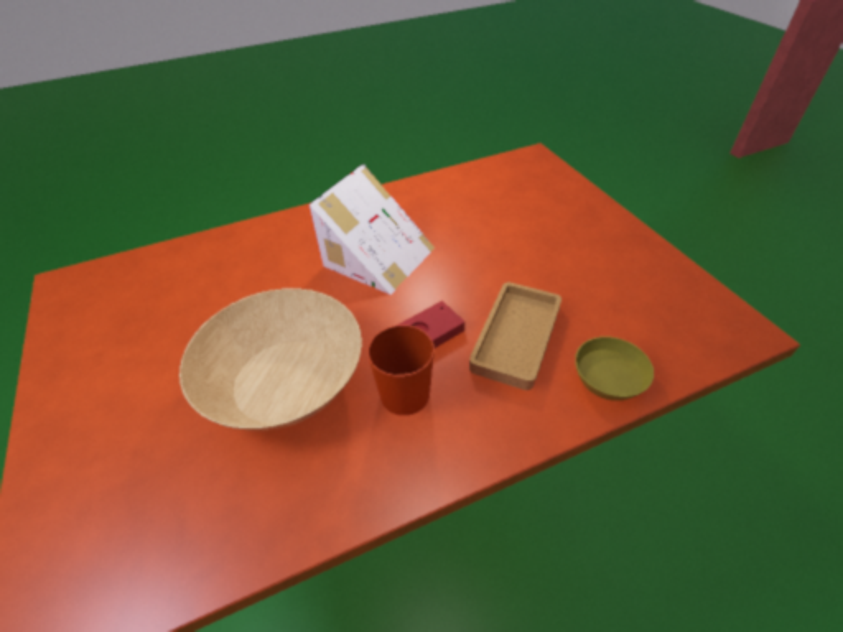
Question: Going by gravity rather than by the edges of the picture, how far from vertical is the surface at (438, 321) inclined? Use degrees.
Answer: 90°.

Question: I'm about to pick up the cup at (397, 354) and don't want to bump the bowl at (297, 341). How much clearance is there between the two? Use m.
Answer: 0.02 meters.

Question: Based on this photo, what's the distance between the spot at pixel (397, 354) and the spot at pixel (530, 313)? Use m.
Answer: 0.24 meters.

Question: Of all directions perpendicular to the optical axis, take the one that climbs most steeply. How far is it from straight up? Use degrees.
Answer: 46°.

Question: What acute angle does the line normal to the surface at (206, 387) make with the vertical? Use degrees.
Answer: 54°.

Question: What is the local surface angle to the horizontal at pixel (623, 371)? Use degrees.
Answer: 0°.

